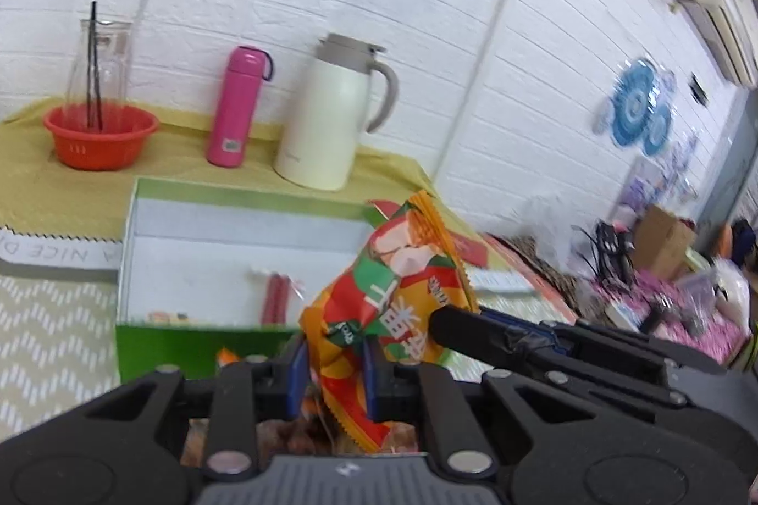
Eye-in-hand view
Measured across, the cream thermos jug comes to 0.15 metres.
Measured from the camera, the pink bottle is 0.61 metres away.
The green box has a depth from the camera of 0.23 metres.
